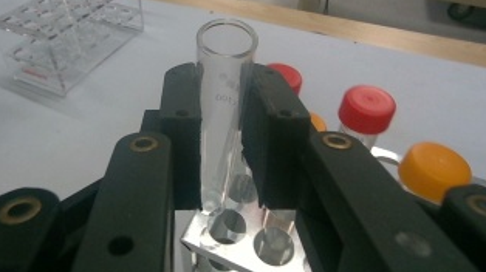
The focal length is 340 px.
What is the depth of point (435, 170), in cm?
12.0
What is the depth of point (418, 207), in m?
0.054
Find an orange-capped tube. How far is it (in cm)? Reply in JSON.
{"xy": [434, 169], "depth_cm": 12.0}
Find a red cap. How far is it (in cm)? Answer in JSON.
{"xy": [366, 112], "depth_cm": 13.7}
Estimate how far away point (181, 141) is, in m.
0.078
